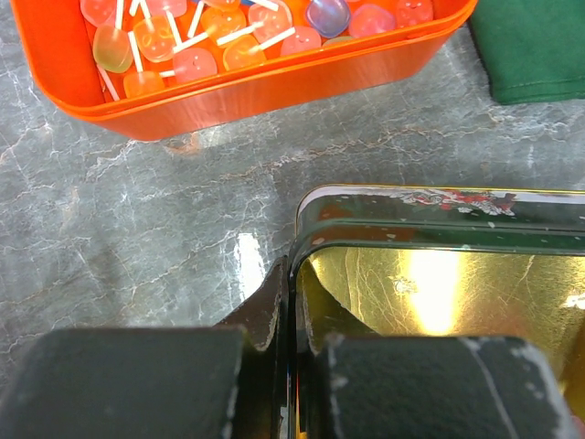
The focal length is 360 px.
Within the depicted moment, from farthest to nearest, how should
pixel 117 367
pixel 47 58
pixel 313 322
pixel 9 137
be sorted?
pixel 9 137 → pixel 47 58 → pixel 313 322 → pixel 117 367

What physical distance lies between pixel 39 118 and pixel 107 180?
52mm

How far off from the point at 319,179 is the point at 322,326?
12.9cm

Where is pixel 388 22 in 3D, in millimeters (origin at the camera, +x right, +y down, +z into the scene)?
(47, -102, 183)

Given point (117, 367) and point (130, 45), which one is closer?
point (117, 367)

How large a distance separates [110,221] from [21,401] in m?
0.19

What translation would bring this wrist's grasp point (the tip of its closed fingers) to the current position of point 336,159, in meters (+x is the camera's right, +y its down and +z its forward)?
(0.023, -0.052, 0.050)

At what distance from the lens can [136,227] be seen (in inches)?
7.99

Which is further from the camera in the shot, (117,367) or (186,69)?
(186,69)

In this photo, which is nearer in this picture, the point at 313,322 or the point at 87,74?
the point at 313,322

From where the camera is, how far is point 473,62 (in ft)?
0.64

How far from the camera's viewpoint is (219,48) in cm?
19.0

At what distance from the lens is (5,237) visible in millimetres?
205

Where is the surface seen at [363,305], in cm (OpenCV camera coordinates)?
(3.2, 4.2, 17.6)

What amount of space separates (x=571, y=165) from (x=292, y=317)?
0.19 m

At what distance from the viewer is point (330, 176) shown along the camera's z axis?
199 millimetres

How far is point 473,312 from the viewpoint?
171 mm

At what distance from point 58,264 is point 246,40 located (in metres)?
0.16

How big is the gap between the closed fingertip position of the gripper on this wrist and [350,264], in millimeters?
34

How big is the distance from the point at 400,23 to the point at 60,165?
0.664 ft

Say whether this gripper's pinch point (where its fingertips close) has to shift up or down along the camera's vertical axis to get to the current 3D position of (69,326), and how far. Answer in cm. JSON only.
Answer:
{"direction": "down", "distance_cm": 4.3}

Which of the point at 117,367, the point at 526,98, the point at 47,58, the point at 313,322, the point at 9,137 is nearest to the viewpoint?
the point at 117,367

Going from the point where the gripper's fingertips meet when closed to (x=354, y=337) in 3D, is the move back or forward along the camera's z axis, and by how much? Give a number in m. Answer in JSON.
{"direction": "back", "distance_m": 0.116}

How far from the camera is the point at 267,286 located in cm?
10.8

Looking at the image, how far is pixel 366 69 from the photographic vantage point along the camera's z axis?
6.52 inches

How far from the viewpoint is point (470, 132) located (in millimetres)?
197

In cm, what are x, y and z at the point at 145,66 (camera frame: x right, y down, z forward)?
(-8.2, -8.4, 19.2)
